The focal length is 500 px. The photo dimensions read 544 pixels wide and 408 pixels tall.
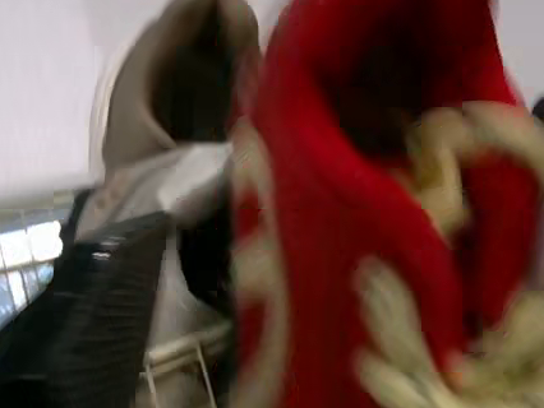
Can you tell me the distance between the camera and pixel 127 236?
0.278 feet

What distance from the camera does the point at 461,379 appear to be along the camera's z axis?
66mm

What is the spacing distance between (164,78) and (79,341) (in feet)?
0.56

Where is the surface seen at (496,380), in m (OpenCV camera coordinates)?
(0.030, 0.024, 0.066)

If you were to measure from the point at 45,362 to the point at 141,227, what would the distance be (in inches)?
1.30

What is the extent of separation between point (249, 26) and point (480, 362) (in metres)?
0.19

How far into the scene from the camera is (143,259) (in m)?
0.09

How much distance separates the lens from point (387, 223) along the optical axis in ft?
0.22

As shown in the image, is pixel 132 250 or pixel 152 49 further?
pixel 152 49

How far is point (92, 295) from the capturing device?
0.07 meters

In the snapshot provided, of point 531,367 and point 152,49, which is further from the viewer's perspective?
point 152,49

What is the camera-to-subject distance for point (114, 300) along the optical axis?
2.97 inches

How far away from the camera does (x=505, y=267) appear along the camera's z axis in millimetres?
67

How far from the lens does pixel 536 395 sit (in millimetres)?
65

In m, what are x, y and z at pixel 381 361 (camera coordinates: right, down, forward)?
(0.015, 0.022, 0.071)

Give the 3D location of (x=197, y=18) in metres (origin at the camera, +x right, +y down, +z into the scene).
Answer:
(-0.033, -0.081, 0.218)

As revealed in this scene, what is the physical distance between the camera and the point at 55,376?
62 mm
